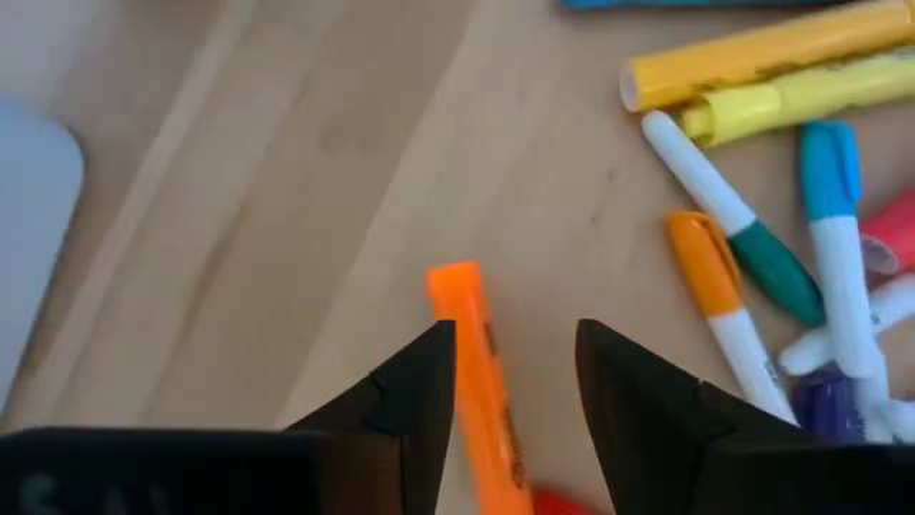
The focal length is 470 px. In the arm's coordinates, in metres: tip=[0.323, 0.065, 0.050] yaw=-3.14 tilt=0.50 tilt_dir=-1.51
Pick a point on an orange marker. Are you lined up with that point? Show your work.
Orange marker: pixel (481, 389)
Where the gripper would land: (496, 340)
Gap right in the image ≈ -0.006 m
Gap up in the image ≈ -0.016 m
Image right, in the arm's axes = (cos(yaw), sin(yaw)) = (cos(-3.14), sin(-3.14)) = (-1.000, -0.002)
Image up, in the arm's axes = (-sin(yaw), cos(yaw)) = (0.002, -1.000)
Move = gap right · image right + gap up · image up = -0.006 · (-1.000, -0.002) + (-0.016) · (0.002, -1.000) = (0.006, 0.016) m
Goal = tip + move = (0.323, 0.065) + (0.006, 0.016) = (0.329, 0.081) m
Length of the move = √(0.006² + 0.016²) = 0.017 m
Lined up (within 0.02 m)? 0.017 < 0.02, so yes
